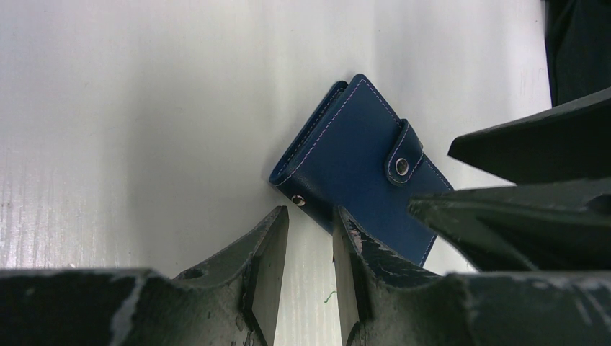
Left or right of the claw is the wallet @ (355,165)?
right

if the hand moves 4.9 centimeters straight ahead, does it still fall short of the wallet @ (355,165)
Return a boolean.
False

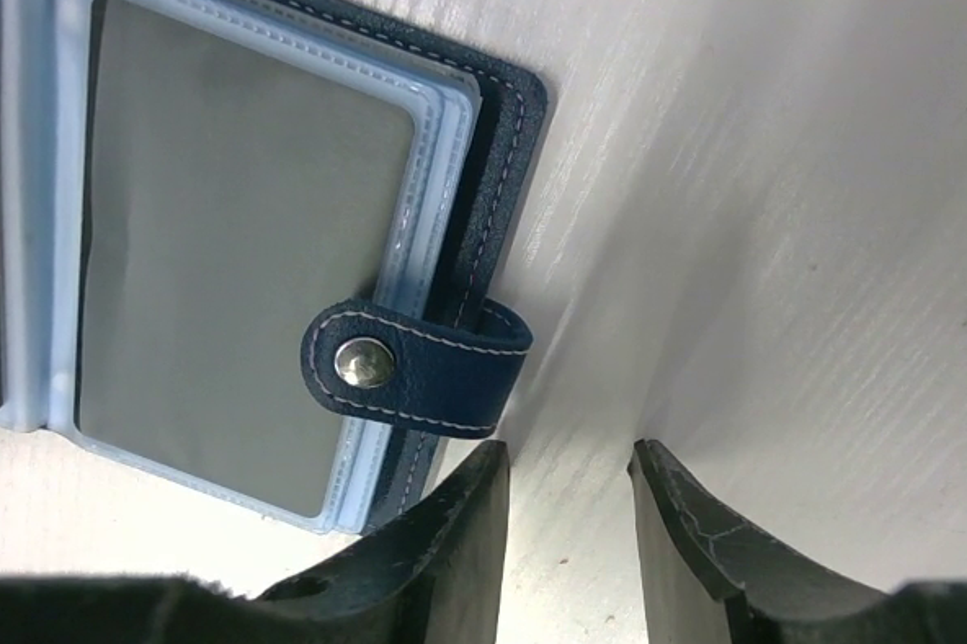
Left or right of the claw is the grey card @ (245,154)?
left

if the hand moves 1 centimeter straight ahead, does it still fall short of the grey card @ (245,154)
Return a boolean.
True

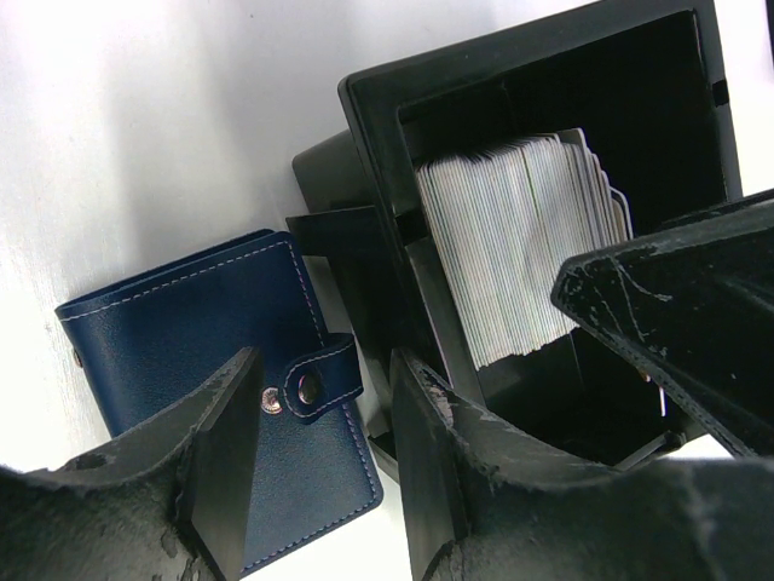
Left or right of the claw is the wallet @ (155,329)?
left

